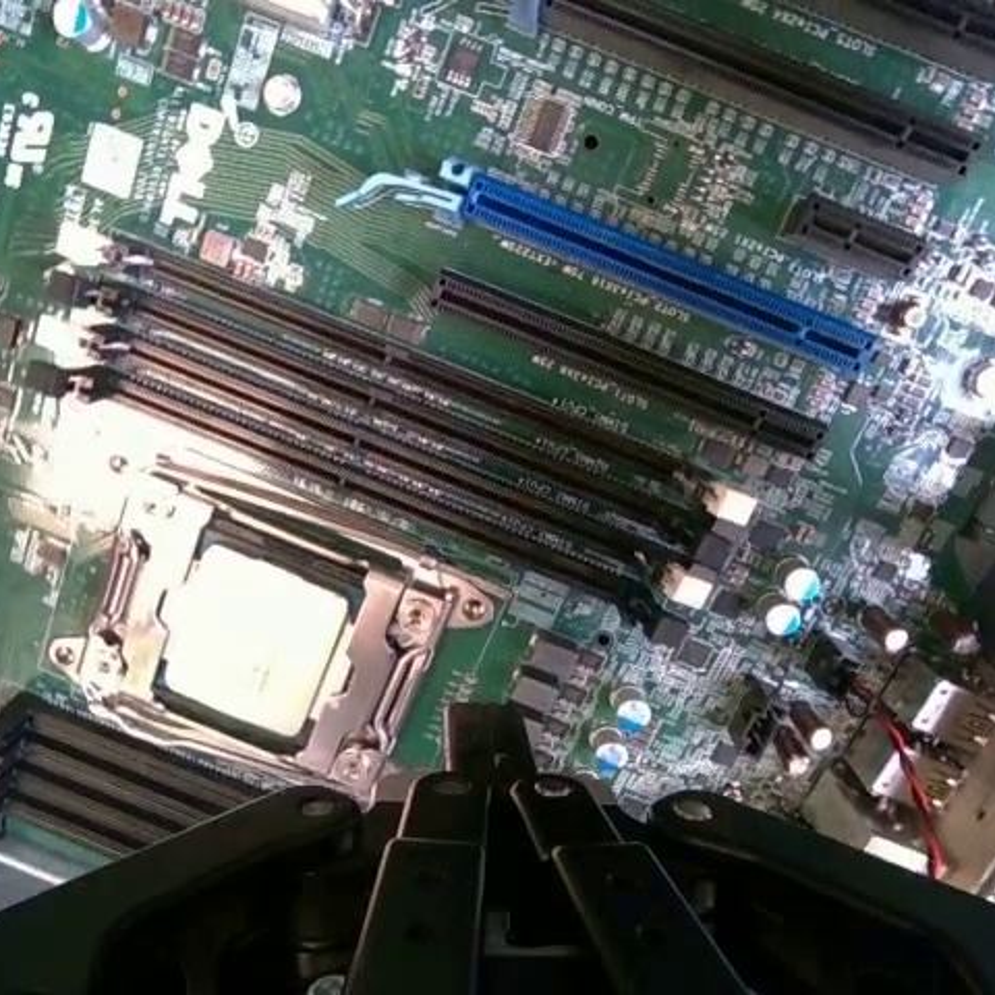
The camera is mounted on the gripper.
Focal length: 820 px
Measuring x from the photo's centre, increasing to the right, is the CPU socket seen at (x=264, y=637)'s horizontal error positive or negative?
negative
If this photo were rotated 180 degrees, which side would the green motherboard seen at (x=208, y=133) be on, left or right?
right
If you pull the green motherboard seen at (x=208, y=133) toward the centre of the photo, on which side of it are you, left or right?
right
